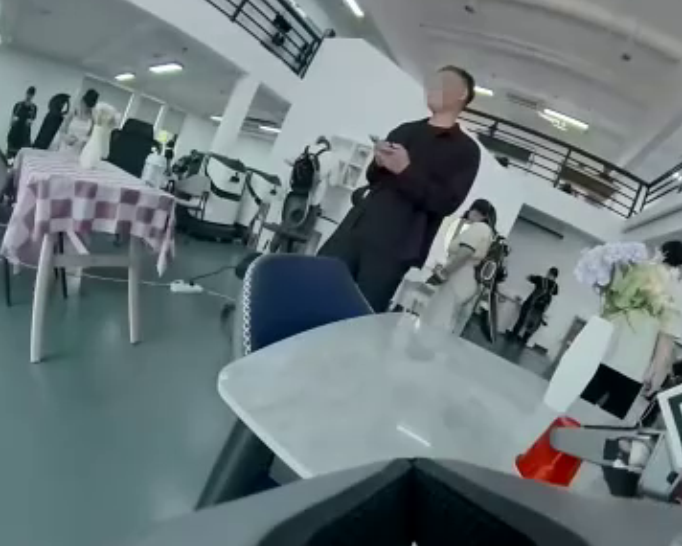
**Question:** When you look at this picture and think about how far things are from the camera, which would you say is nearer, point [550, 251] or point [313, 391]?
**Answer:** point [313, 391]

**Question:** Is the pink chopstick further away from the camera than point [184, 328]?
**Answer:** not in this picture

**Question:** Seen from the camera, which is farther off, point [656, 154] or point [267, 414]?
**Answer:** point [656, 154]

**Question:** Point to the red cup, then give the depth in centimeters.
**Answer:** [550, 455], 21.0 cm

